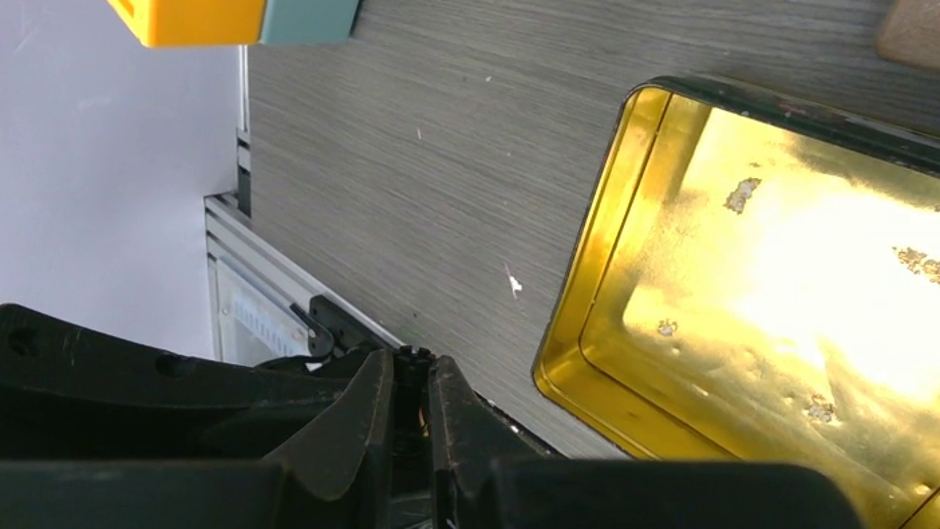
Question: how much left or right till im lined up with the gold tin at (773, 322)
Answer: The lateral offset of the gold tin from the gripper fingertips is 167 millimeters to the right.

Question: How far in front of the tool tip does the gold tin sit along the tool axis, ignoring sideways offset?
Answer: The approach depth from the fingertips to the gold tin is about 80 millimeters.

